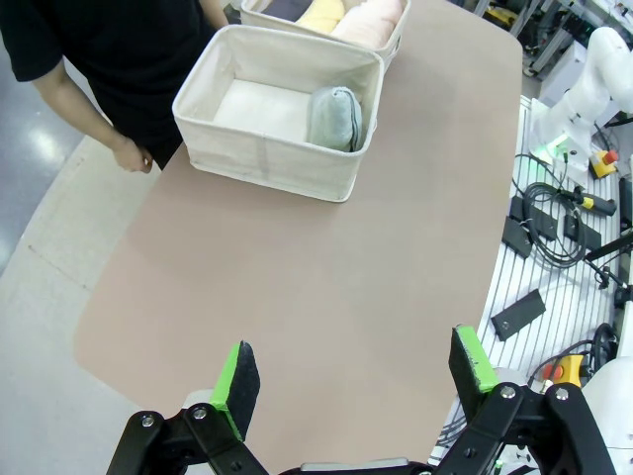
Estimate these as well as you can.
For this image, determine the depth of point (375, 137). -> About 636 mm
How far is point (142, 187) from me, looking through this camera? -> About 1484 mm
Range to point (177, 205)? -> About 557 mm
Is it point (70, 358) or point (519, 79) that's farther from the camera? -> Point (70, 358)
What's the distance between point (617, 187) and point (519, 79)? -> About 536 mm
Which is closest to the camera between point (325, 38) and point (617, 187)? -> Point (325, 38)
